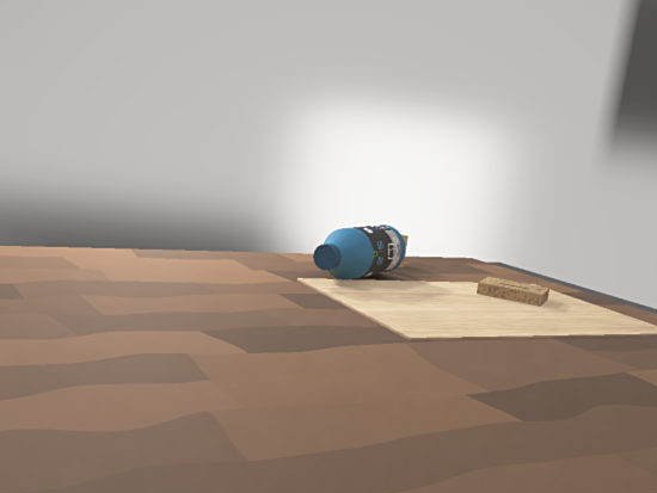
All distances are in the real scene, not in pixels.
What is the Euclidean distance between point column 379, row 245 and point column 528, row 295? 18.9 centimetres.
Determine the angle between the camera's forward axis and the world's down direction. 81 deg.
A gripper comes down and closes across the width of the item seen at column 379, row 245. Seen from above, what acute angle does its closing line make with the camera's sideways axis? 30 deg.
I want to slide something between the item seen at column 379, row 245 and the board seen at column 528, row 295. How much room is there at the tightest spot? 10.4 centimetres.
